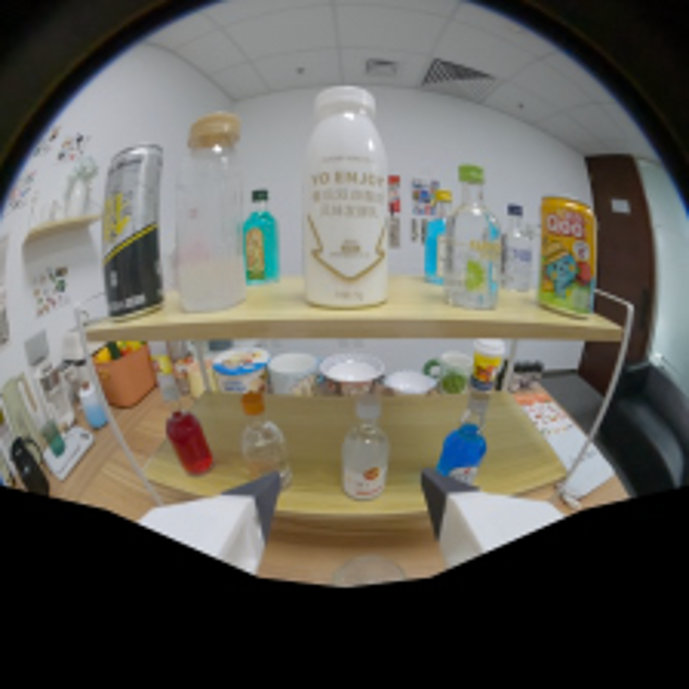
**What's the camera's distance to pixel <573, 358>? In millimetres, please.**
It's 2085 millimetres away.

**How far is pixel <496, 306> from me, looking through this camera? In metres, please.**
About 0.16 metres from the camera.

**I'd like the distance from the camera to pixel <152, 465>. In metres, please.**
0.22 metres.

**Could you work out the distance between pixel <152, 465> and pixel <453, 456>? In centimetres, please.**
About 31 centimetres, straight-line.

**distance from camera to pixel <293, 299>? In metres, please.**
The camera is 0.18 metres from pixel <293, 299>.

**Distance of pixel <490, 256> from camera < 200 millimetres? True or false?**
True

